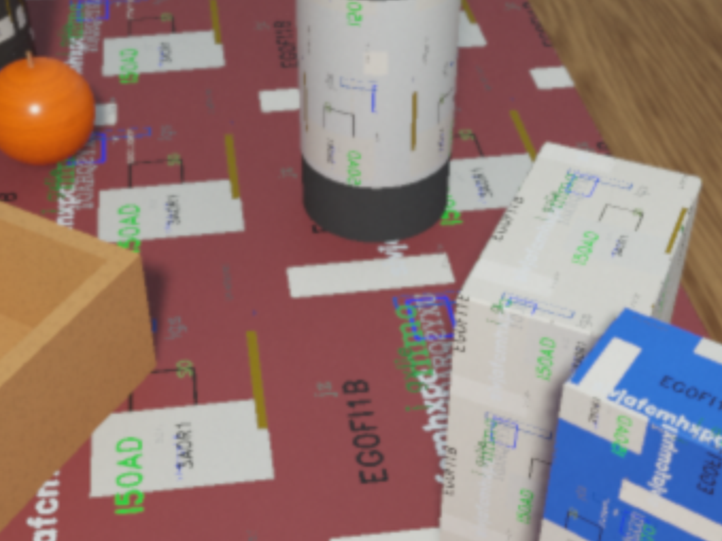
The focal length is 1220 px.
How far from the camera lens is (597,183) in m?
0.467

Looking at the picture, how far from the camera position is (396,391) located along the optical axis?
0.614 meters

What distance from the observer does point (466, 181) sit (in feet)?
2.460

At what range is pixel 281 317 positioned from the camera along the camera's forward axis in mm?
655

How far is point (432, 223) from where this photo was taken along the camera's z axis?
0.713 meters

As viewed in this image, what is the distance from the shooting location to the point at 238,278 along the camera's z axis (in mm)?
679

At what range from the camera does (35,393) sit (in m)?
0.535
